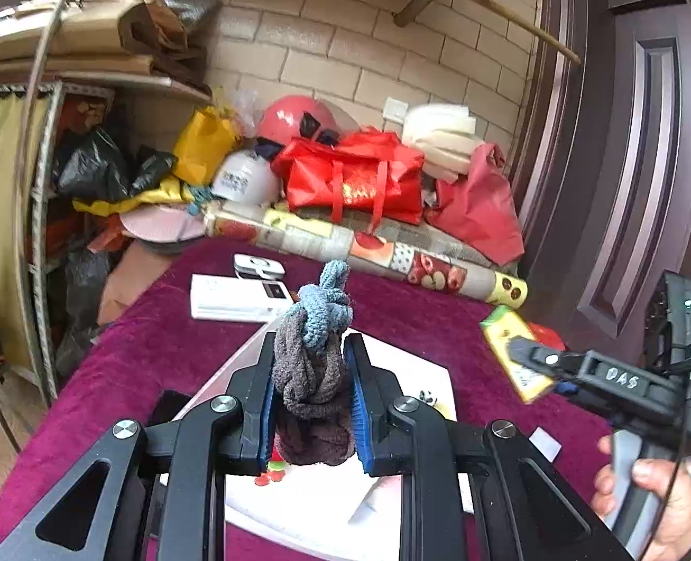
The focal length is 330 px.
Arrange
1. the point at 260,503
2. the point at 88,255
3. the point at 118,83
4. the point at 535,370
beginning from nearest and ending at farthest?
the point at 535,370 < the point at 260,503 < the point at 118,83 < the point at 88,255

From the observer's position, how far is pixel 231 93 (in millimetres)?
836

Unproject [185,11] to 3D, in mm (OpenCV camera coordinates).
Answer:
(-458, -818, 642)

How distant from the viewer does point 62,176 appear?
0.629 m

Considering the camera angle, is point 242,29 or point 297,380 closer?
point 297,380

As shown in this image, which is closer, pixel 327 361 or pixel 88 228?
pixel 327 361

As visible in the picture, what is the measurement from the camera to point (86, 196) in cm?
71.1

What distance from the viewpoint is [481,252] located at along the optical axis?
2.980ft

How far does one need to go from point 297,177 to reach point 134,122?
2.387 ft

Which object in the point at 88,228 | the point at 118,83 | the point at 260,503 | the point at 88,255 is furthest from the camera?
the point at 88,228

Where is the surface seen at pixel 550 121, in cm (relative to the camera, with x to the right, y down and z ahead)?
(74.9, -54.6, 89.0)

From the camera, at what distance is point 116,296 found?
78.9cm

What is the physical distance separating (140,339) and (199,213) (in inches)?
22.84

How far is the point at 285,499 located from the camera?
227 mm

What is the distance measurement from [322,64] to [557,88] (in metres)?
0.875

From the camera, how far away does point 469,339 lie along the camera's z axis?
2.119ft

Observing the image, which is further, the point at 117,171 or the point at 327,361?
the point at 117,171

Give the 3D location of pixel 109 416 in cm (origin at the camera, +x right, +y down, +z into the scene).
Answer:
(-21.2, 13.0, 22.3)

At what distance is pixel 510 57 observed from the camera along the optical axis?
101.9cm

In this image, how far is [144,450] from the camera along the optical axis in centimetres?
5.9

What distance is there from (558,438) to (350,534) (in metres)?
0.395

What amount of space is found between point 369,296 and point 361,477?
17.34 inches

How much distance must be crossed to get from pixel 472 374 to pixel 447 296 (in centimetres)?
33.1
